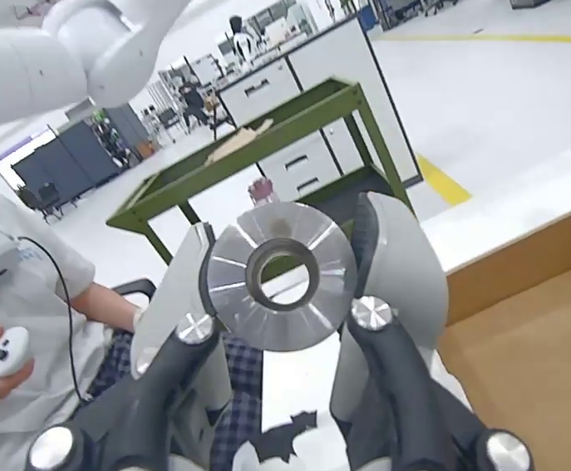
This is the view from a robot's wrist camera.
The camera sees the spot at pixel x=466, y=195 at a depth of 1.73 m.
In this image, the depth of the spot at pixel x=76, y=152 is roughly 5.65 m.
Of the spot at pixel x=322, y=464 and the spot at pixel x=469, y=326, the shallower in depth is the spot at pixel x=322, y=464.
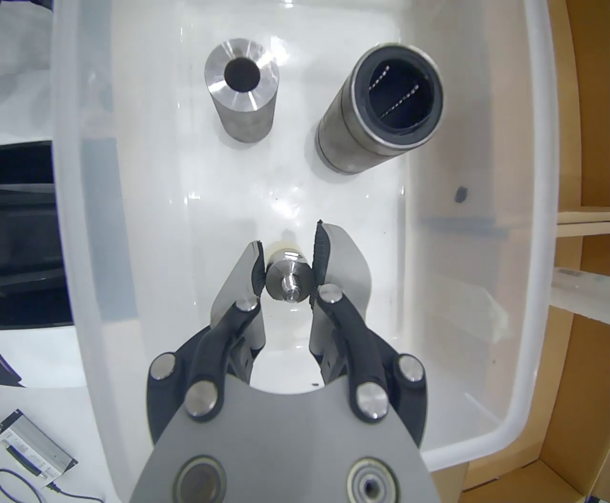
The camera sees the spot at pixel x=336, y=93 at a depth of 0.17 m.
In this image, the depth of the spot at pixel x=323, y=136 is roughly 0.15 m.
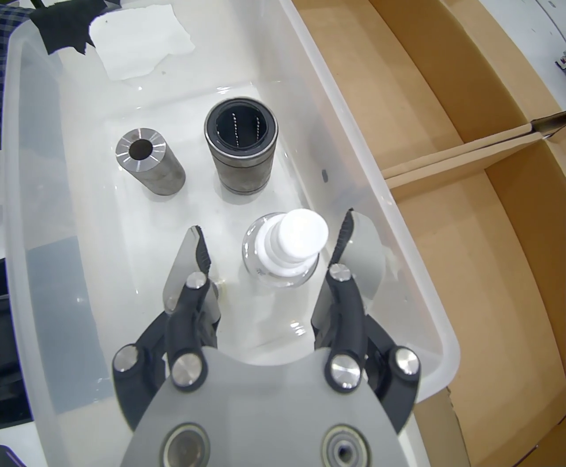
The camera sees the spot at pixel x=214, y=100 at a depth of 0.23 m.
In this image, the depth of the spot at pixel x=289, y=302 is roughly 0.19 m.
